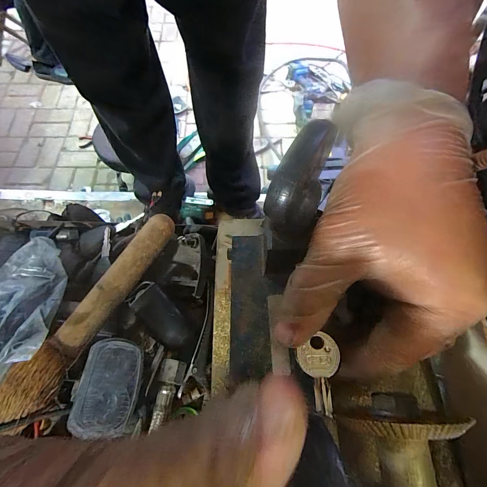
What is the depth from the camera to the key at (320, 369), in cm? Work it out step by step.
Opposite edges: (303, 344), (332, 417)
Real size across the line of sight ≈ 3.9 cm
Size in pixels = √((332 − 303)² + (417 − 344)²) = 79 px
Focal length ≈ 280 px
Depth = focal length × real size / size in pixels = 280 × 3.9 / 79 = 13.8 cm
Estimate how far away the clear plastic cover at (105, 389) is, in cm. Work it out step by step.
Opposite edges: (121, 338), (92, 440)
Real size across the line of sight ≈ 7.2 cm
Size in pixels = √((121 − 92)² + (440 − 338)²) = 106 px
Depth = focal length × real size / size in pixels = 280 × 7.2 / 106 = 19.0 cm
